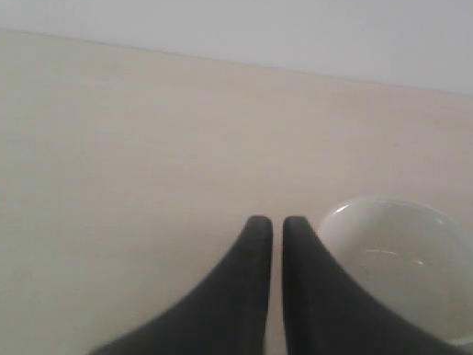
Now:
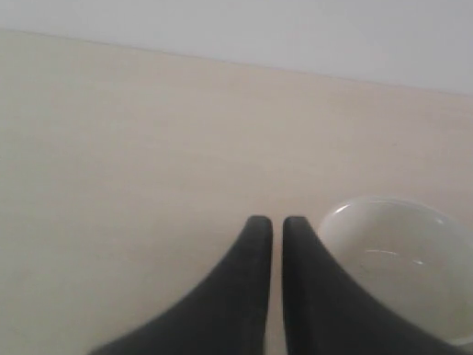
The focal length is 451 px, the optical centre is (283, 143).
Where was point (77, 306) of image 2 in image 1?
[77, 306]
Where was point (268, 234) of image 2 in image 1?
on the gripper
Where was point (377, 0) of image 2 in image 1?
[377, 1]
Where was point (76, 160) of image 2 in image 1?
[76, 160]
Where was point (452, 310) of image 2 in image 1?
[452, 310]
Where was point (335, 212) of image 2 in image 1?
[335, 213]
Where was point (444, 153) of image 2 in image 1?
[444, 153]
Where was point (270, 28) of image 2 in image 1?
[270, 29]
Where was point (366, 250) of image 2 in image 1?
[366, 250]
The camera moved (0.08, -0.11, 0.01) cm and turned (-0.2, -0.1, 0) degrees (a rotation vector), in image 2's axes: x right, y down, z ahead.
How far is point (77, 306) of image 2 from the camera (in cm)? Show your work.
Match in image 1: (77, 306)
Lens distortion: small
With the camera's turn undone = (77, 306) rotated by (0.2, 0.1, 0) degrees = (78, 304)
Shift in y = 304 - 306 = -2 px, too small to triangulate
Estimated depth ≈ 31.3 cm
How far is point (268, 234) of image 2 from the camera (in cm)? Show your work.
Match in image 1: it moves with the camera, so can't triangulate
Estimated depth ≈ 10.2 cm
